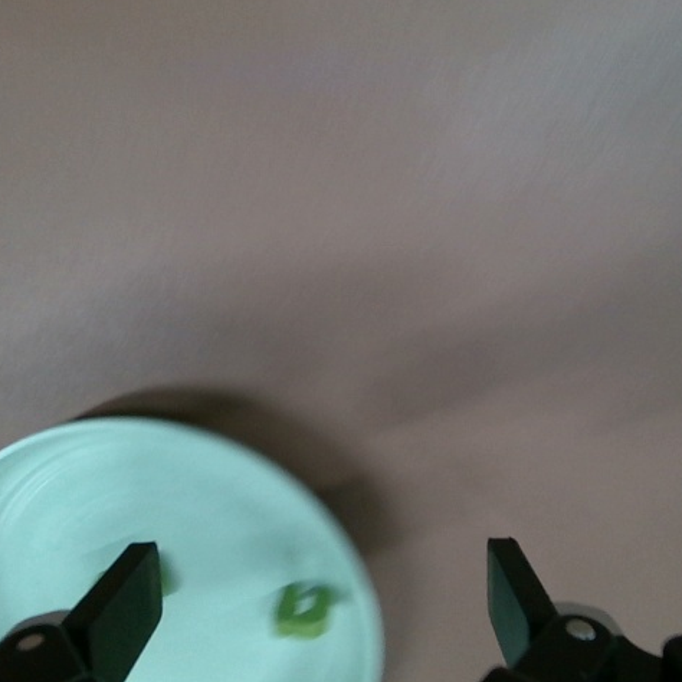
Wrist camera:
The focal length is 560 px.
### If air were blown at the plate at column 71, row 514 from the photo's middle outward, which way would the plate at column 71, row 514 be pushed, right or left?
left

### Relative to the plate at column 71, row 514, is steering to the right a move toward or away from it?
away from

